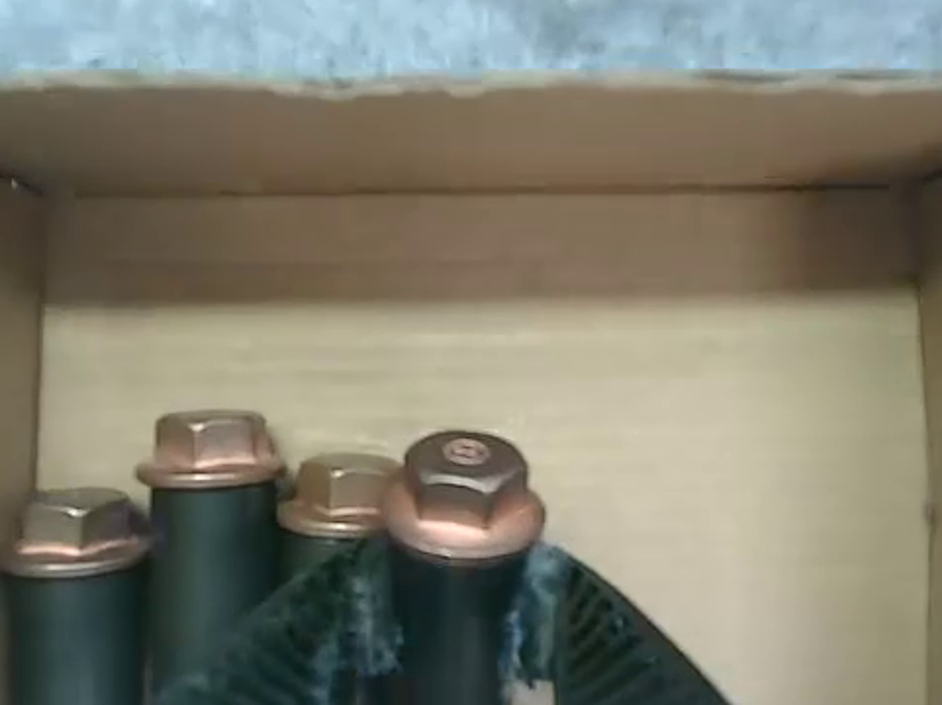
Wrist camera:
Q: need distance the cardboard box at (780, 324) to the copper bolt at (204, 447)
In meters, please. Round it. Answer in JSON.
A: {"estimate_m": 0.09}
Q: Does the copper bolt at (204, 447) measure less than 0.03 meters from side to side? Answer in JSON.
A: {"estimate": true}
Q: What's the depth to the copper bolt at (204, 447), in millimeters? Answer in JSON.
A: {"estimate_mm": 125}
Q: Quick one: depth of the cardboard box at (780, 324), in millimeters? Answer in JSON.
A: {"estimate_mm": 144}
